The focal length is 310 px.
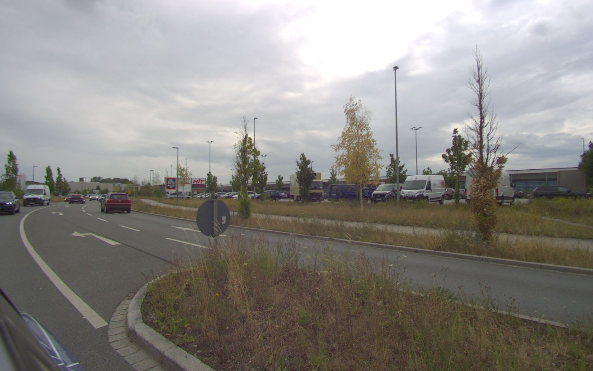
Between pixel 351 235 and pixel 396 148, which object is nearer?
pixel 351 235

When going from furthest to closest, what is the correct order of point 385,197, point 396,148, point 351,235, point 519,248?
point 385,197, point 396,148, point 351,235, point 519,248

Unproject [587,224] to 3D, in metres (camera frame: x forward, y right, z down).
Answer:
(12.08, 11.59, 1.54)

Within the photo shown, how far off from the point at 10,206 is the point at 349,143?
24.5 meters

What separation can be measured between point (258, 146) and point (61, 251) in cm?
1000

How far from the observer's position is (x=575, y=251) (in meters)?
7.50

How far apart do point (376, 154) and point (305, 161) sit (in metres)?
13.0

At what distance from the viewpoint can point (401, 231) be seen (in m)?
12.8

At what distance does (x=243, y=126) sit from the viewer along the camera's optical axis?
1655 centimetres

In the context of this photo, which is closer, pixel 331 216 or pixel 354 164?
pixel 331 216

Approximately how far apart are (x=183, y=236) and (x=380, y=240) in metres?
7.06

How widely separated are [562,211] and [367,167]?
10.2 meters

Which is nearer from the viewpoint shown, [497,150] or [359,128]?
[497,150]

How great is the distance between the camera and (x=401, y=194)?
24499 mm

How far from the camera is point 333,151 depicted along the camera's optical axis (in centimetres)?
1983

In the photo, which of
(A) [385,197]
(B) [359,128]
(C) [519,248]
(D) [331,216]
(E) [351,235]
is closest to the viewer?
(C) [519,248]

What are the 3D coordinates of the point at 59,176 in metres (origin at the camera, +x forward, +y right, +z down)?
(69.58, -52.51, -1.84)

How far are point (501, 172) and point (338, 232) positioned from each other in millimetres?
5765

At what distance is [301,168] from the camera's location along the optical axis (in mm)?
30416

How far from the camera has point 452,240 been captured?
28.2 ft

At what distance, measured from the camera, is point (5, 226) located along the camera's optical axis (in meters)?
14.6

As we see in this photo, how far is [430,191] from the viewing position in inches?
958

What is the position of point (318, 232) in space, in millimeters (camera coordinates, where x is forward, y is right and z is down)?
(13476, 1159, 2022)
